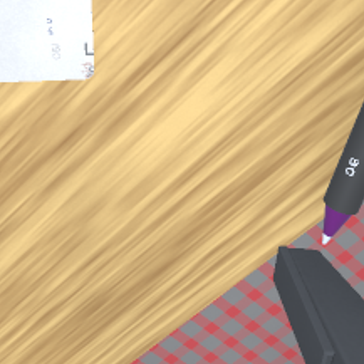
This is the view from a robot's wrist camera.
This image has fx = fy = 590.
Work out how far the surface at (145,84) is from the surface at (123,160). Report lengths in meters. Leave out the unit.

0.029

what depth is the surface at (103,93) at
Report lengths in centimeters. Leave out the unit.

18.8

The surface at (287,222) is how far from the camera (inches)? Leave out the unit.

8.8

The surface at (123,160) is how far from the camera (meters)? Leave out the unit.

0.202

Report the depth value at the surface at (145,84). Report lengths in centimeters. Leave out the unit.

18.9

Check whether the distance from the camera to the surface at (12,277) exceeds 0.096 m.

Yes.

